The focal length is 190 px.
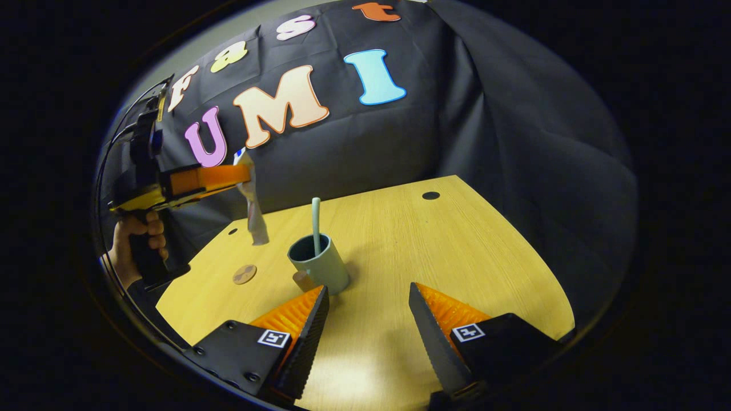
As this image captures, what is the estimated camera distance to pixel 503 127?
0.519 m

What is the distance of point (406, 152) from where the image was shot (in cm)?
62.3

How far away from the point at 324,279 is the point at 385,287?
0.325ft

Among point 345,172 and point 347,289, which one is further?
point 345,172

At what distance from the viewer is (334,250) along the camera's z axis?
27.6cm

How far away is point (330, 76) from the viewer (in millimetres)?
477

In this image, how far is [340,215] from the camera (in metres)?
0.570

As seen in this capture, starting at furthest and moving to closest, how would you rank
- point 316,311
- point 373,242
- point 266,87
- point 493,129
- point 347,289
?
point 493,129, point 266,87, point 373,242, point 347,289, point 316,311

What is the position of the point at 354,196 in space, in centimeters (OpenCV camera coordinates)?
(-4.4, -5.9, 69.4)

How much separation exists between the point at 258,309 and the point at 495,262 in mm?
449

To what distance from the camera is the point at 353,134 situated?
0.588 metres

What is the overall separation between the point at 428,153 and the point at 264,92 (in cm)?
69.1

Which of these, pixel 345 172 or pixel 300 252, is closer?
pixel 300 252

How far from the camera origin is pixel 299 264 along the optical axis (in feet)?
0.774

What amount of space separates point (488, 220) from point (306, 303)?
1.327ft

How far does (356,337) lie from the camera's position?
0.192 m

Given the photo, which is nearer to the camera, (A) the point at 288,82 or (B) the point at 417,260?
(B) the point at 417,260

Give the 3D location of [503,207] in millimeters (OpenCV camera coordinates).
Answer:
(680, -16, 726)

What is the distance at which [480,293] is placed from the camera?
206 millimetres

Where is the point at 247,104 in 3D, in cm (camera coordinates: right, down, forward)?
(-46.6, -47.1, 48.1)

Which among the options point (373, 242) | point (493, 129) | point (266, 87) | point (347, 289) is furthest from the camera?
point (493, 129)

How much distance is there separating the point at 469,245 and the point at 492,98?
70.3 cm

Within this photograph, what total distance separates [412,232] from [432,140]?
42.7cm
